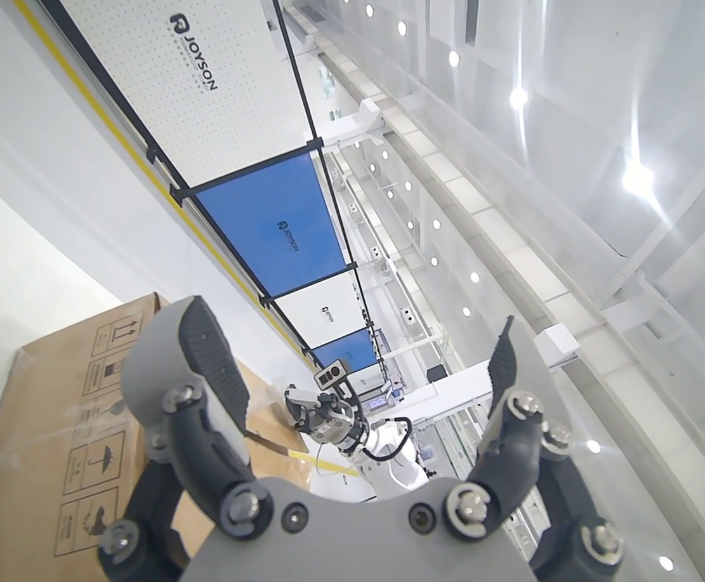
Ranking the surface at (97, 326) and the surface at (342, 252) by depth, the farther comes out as the surface at (342, 252).
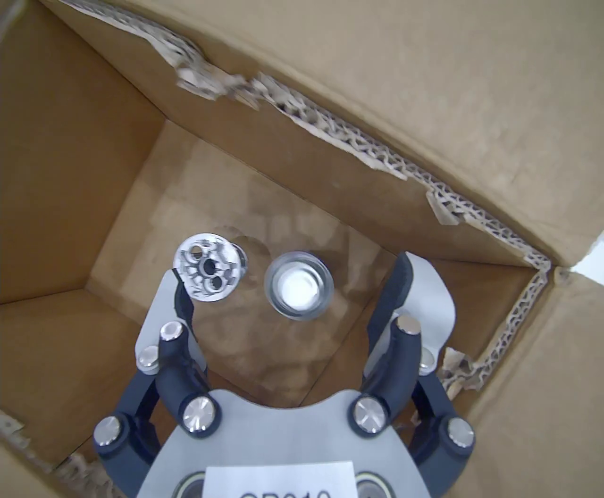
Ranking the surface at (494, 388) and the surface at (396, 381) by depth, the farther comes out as the surface at (494, 388).
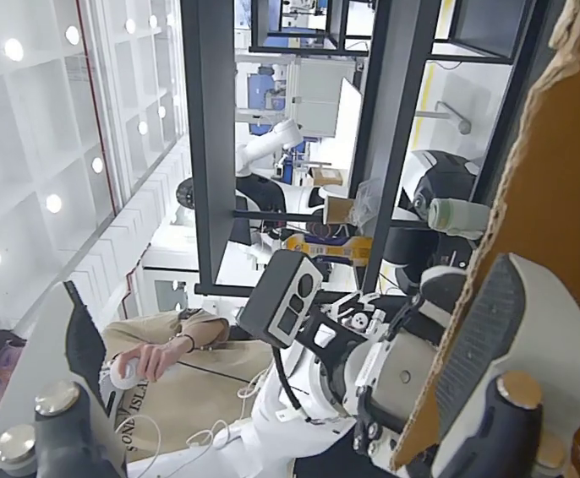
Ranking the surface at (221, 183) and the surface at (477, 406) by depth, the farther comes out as the surface at (221, 183).
